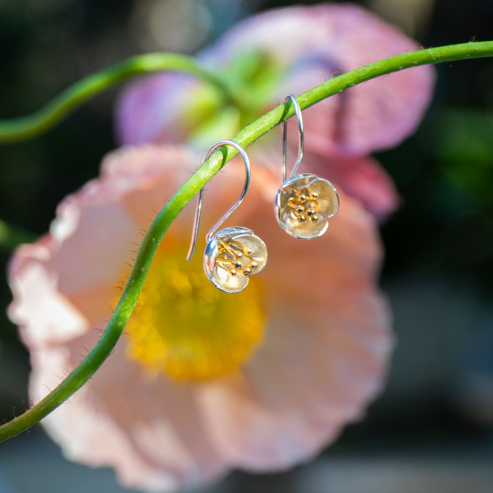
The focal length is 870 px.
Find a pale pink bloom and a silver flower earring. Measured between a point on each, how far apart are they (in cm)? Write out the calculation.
Pale pink bloom: at (297, 72), depth ≈ 20.0 cm
Silver flower earring: at (229, 242), depth ≈ 13.2 cm
Difference across the image ≈ 4.2 cm
Depth difference = 20.0 - 13.2 = 6.8 cm
Distance = √(difference across the image² + depth difference²) = √(4.2² + 6.8²) = 8.0 cm
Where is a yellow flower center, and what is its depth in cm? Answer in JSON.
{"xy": [193, 322], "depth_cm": 21.0}
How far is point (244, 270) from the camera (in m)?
0.132
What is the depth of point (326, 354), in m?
0.203
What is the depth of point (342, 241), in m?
0.190
